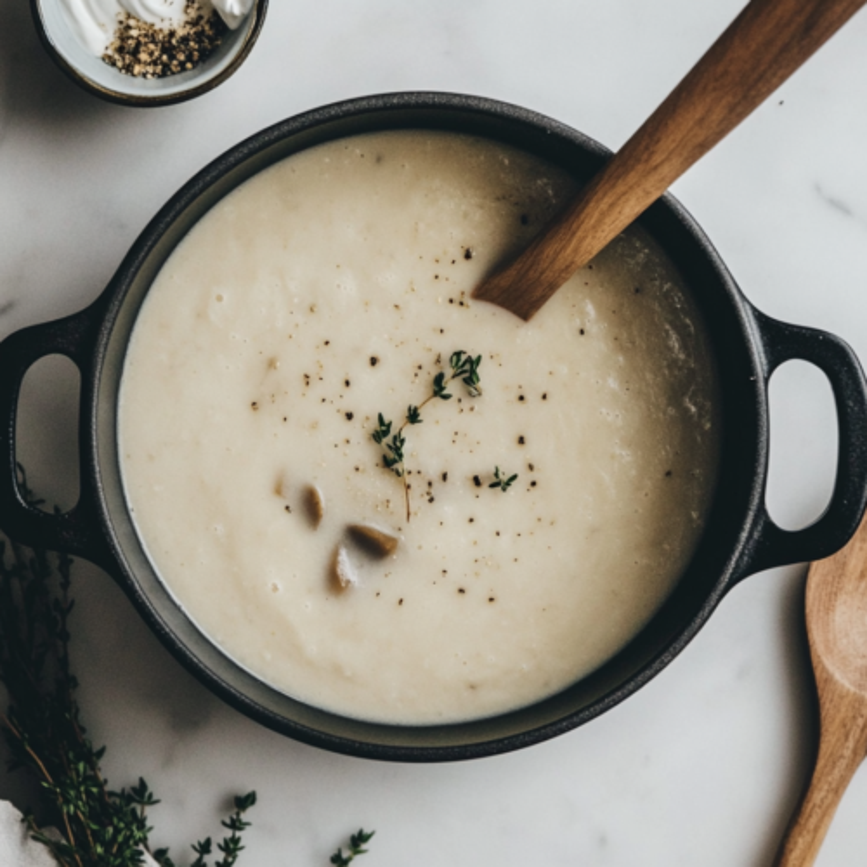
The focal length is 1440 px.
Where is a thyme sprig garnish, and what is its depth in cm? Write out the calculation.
Pixel: (413, 413)
Endpoints: (384, 465), (472, 356)
Apparent size = √((472 − 384)² + (465 − 356)²) = 140 px
True size ≈ 4.9 cm
Depth = focal length × true size / apparent size = 1440 × 4.9 / 140 = 50.4 cm
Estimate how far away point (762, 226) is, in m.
0.547
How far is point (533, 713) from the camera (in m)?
0.520
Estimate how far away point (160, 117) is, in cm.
53.5
